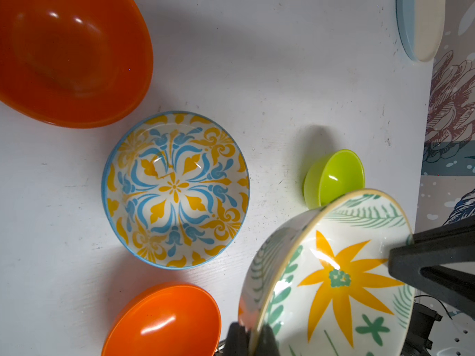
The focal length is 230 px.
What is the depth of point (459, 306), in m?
0.119
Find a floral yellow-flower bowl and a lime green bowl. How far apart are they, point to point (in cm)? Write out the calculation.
Floral yellow-flower bowl: at (174, 179), depth ≈ 22.5 cm
Lime green bowl: at (336, 175), depth ≈ 37.1 cm
Offset across the image ≈ 20.9 cm
Depth offset = 37.1 − 22.5 = 14.6 cm
Straight-line distance = √(offset across the image² + depth offset²) = √(20.9² + 14.6²) = 25.5 cm
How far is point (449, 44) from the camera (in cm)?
60.4
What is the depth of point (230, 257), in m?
0.317
